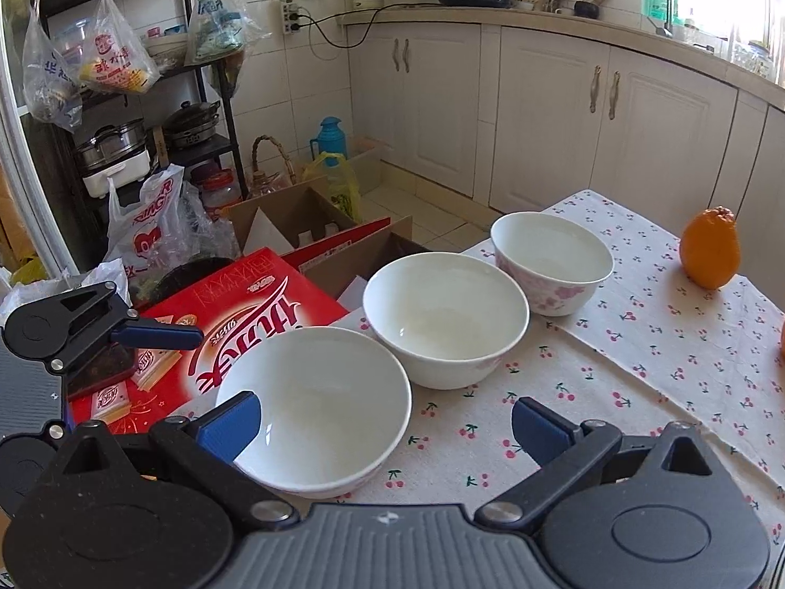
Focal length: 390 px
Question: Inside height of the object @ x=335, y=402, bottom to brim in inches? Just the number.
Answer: 1.7

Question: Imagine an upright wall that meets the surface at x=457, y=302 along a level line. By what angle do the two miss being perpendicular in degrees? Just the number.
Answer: 67

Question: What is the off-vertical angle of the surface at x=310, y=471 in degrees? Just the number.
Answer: 84

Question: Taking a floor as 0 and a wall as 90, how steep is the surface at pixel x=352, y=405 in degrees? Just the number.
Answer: 48

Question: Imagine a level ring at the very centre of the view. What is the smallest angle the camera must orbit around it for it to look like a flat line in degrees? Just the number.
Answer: 42

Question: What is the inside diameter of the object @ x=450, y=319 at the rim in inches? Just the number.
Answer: 4.1

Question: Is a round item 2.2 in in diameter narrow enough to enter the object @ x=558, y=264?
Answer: yes

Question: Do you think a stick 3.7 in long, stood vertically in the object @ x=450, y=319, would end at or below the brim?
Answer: no

